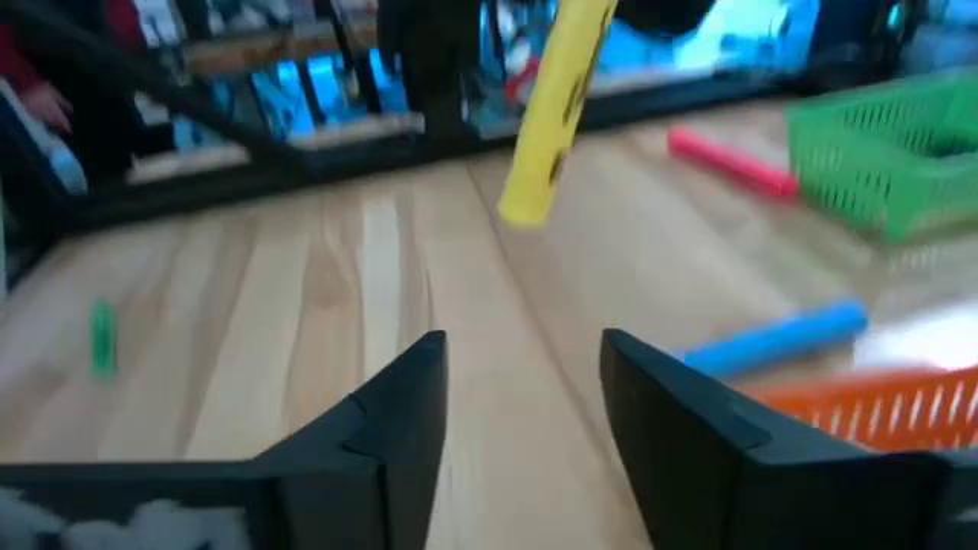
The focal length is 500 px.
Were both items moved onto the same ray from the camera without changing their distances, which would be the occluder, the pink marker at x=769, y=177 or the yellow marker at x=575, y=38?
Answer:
the yellow marker
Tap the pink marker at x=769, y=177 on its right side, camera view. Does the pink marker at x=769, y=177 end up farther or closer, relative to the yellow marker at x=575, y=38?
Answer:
closer
